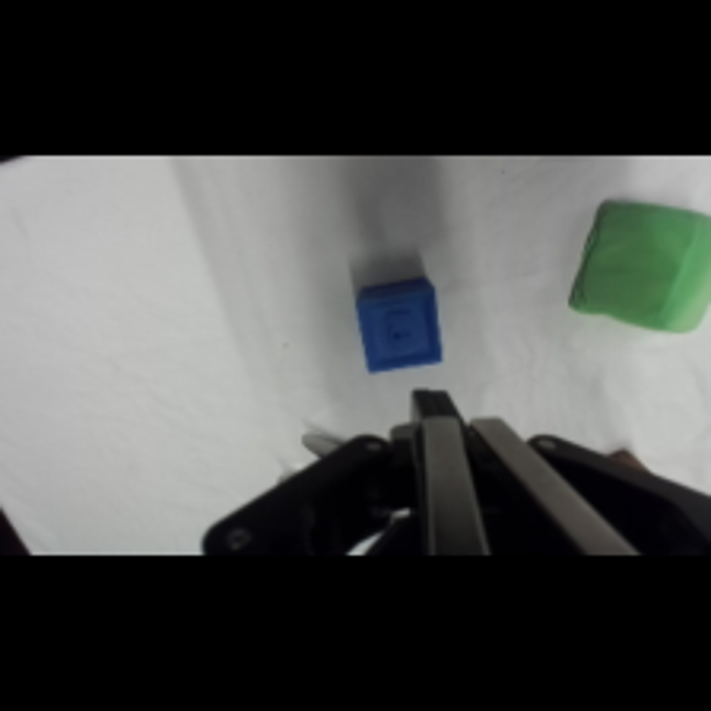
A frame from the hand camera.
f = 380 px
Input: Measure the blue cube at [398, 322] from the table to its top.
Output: 0.05 meters
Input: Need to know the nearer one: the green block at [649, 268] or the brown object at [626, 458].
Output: The green block
